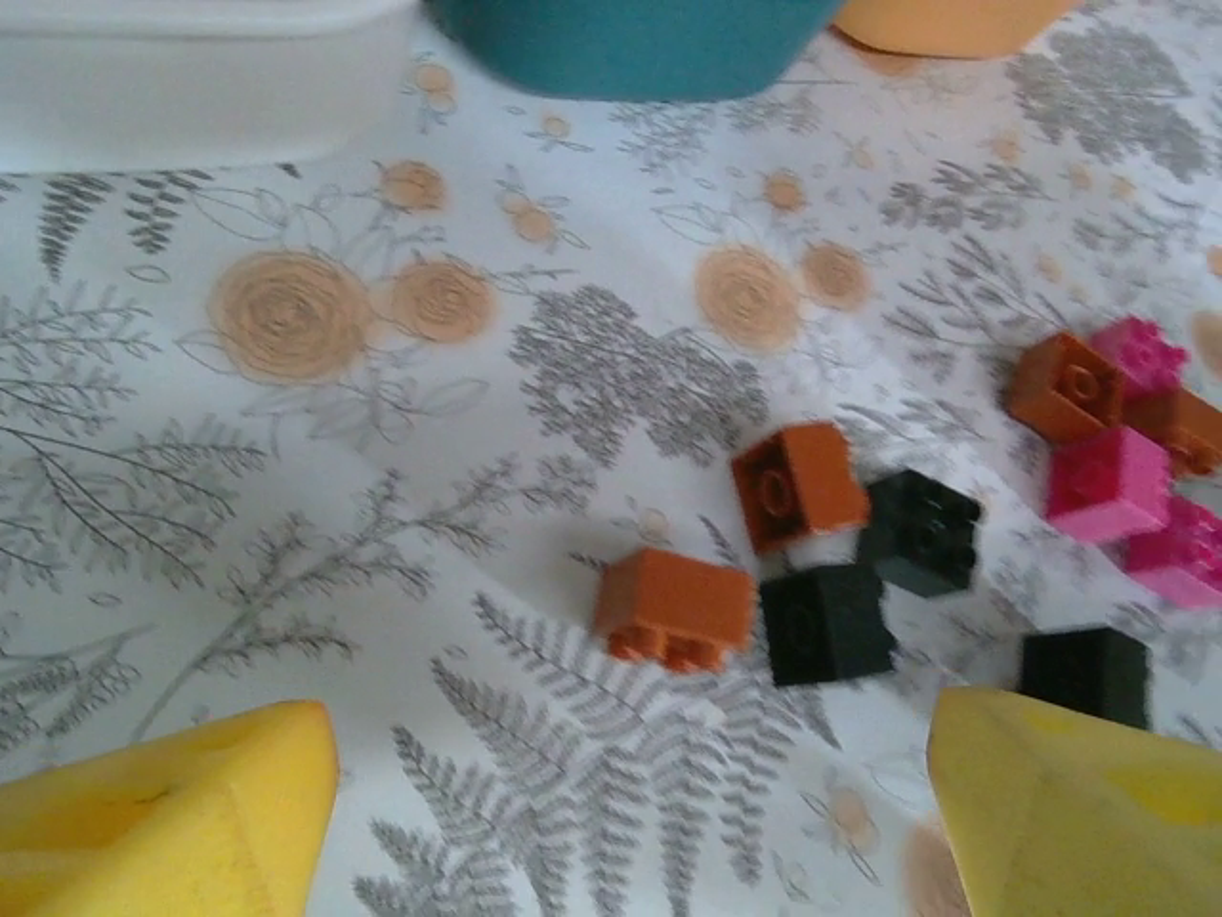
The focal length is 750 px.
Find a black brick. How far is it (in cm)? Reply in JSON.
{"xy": [823, 621], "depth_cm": 19.6}
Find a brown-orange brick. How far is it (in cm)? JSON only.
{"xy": [674, 606], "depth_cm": 18.0}
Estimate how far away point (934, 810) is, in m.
0.222
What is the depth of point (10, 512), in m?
0.166
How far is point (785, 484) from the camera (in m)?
0.212
